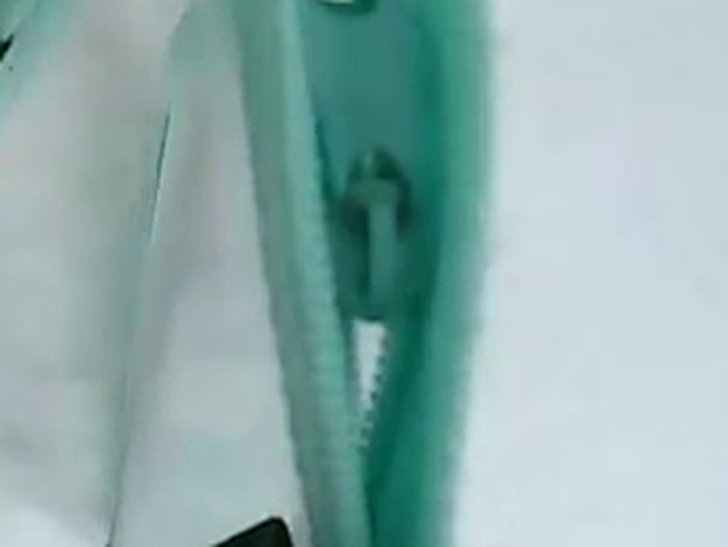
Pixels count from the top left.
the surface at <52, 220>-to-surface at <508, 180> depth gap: 7.6 centimetres
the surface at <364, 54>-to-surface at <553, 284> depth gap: 25.9 centimetres
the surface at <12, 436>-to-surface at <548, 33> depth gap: 8.2 centimetres
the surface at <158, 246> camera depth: 30.6 centimetres
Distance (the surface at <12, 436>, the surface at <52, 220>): 5.4 centimetres
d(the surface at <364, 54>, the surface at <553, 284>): 26.7 centimetres
